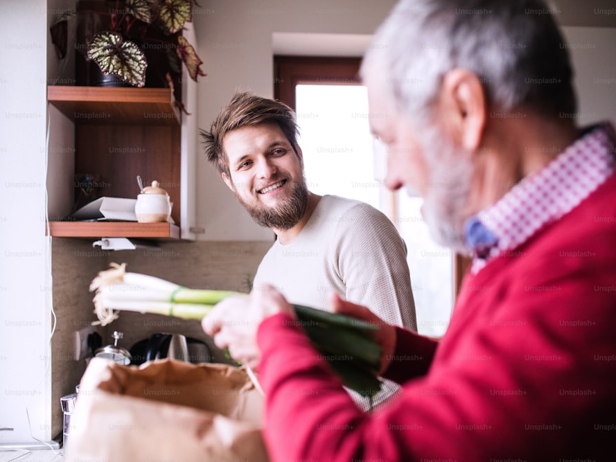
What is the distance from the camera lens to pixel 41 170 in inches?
62.0

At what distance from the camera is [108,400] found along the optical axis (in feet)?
2.01

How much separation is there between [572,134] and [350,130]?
7.35 feet

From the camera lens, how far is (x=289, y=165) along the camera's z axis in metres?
1.63

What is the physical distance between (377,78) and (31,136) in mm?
1257

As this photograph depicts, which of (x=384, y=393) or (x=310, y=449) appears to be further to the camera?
(x=384, y=393)

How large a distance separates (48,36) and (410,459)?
1.59 m

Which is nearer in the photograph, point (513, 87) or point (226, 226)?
point (513, 87)

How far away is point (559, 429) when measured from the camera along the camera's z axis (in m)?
0.48

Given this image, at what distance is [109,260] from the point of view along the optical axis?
232cm

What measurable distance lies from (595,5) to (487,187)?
2.67 meters

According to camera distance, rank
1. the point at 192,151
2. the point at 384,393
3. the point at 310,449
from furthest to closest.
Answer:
the point at 192,151
the point at 384,393
the point at 310,449

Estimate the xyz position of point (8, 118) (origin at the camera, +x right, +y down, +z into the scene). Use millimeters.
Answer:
(-849, -319, 1560)

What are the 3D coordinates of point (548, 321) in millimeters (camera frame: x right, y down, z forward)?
(205, 77, 476)

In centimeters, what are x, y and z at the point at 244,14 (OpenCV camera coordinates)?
(-29, -98, 250)

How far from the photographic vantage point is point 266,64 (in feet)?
8.12

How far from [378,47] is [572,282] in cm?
36

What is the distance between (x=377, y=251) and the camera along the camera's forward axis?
1.37m

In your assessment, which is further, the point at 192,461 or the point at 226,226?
the point at 226,226

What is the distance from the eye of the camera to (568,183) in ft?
1.81

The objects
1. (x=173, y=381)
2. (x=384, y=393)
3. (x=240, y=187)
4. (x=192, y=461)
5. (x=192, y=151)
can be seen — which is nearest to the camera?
(x=192, y=461)

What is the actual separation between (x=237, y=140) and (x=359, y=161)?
1.23 m

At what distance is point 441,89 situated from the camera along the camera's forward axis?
582mm
